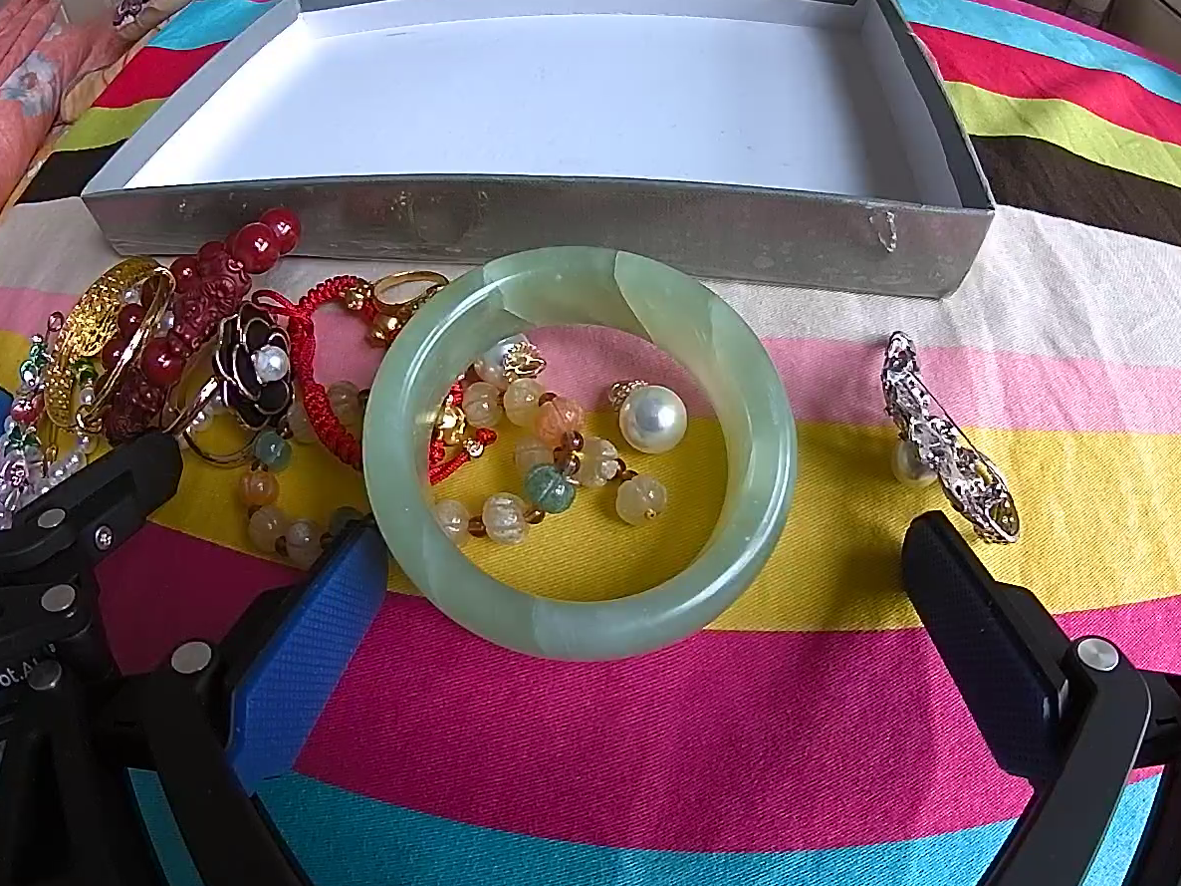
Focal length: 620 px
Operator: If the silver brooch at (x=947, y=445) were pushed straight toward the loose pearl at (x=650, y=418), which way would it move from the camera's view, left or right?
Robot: Left
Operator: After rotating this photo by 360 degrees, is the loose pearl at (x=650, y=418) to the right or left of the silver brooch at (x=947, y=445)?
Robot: Left
